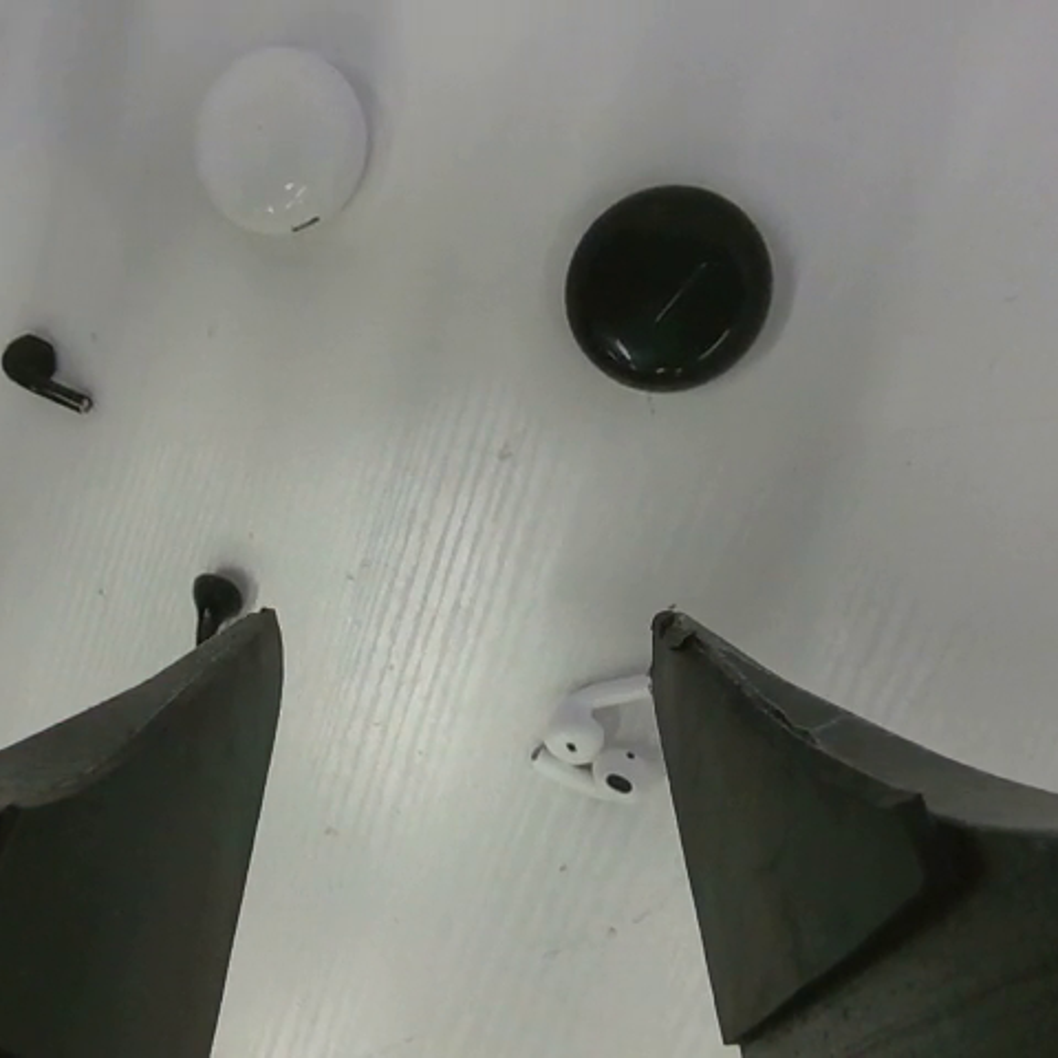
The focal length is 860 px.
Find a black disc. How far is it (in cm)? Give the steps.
Location: (668, 285)
Edge pixels: (567, 288), (770, 288)
Span in the image = 770 − 567 = 203 px
Real span ≈ 4.7 cm
Distance = focal length × real span / span in the image = 860 × 4.7 / 203 = 19.9 cm
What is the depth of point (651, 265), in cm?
20.1
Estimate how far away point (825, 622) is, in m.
0.212
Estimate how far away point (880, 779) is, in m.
0.078
